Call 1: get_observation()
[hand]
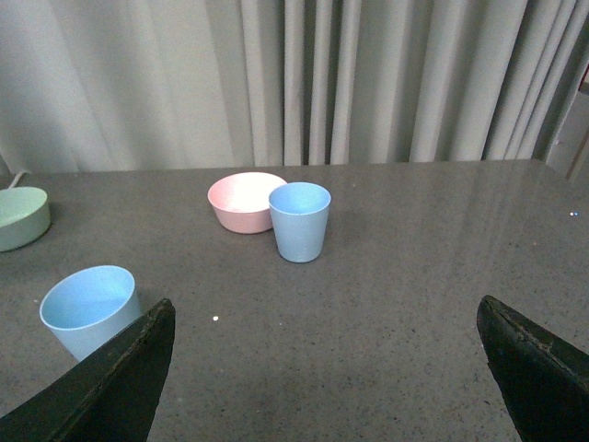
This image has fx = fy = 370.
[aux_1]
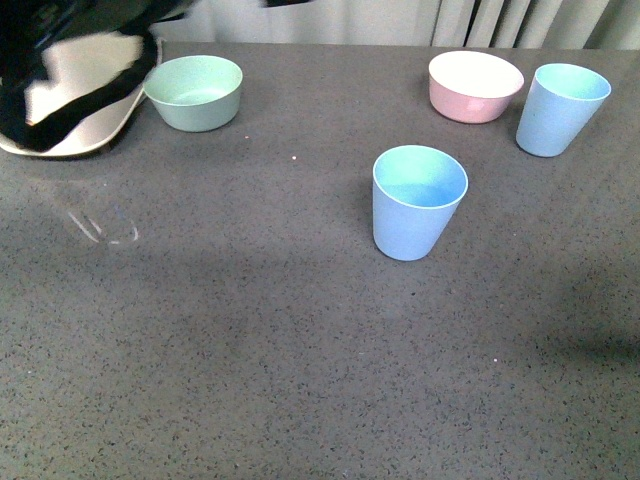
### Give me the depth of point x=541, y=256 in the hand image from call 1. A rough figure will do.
Approximately 47 centimeters.

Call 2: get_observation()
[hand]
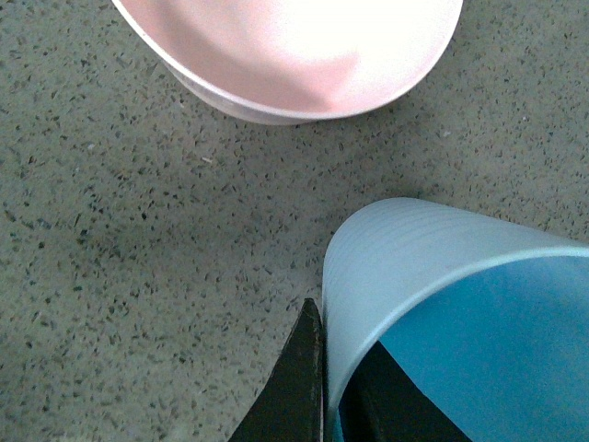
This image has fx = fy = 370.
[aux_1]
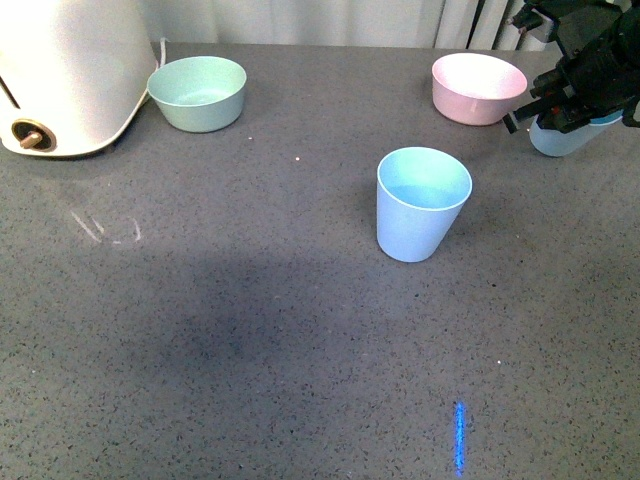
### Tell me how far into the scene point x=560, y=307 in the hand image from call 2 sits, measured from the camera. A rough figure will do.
The depth is 10 centimeters.

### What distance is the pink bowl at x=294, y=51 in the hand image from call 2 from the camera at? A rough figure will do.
15 centimeters from the camera.

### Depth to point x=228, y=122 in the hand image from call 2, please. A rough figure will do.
It's roughly 14 centimeters from the lens.

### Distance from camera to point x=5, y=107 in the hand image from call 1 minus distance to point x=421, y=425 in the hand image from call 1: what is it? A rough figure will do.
Point x=5, y=107 in the hand image from call 1 sits 36 centimeters further back.

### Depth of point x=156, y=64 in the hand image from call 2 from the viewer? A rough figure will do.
Depth: 14 centimeters.

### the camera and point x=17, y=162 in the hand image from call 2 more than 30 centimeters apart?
Nope

